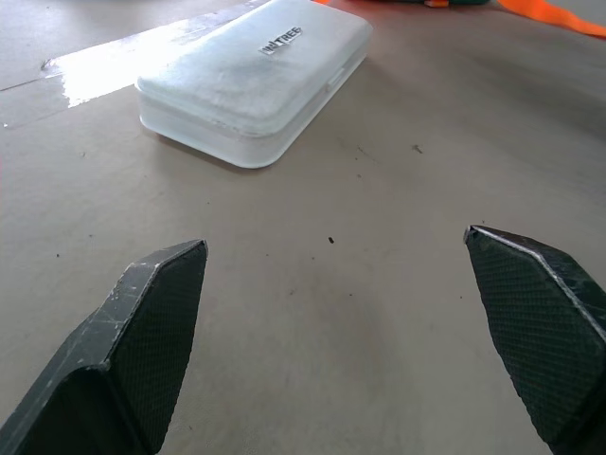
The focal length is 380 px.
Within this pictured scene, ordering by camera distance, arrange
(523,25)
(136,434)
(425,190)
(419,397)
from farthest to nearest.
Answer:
(523,25), (425,190), (419,397), (136,434)

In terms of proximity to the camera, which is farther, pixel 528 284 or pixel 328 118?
pixel 328 118

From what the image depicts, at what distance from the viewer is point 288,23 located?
25.5 cm

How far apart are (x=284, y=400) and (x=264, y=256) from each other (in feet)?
0.195

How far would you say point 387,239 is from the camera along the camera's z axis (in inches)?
6.95

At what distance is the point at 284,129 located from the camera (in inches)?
7.33

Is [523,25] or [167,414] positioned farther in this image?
[523,25]

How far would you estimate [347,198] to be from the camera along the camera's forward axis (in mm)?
193

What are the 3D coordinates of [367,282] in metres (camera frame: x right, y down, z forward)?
(0.027, 0.023, 0.157)

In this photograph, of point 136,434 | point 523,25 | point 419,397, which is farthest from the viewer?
point 523,25

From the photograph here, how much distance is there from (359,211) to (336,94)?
118mm

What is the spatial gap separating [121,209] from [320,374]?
11.1 cm

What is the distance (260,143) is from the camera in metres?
0.178

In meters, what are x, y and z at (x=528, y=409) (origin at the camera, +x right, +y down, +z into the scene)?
(0.046, 0.037, 0.075)

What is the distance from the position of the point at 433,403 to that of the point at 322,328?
0.149ft

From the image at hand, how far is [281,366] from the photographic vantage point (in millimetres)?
130

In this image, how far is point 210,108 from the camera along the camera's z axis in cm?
17.7

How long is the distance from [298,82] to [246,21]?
0.272ft

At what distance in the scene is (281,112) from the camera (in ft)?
0.601

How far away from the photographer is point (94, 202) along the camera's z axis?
0.166 m

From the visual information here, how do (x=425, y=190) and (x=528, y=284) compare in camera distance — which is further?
(x=425, y=190)

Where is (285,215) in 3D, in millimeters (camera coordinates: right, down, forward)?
(-8, -6, 179)

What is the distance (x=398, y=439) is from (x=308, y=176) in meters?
0.129
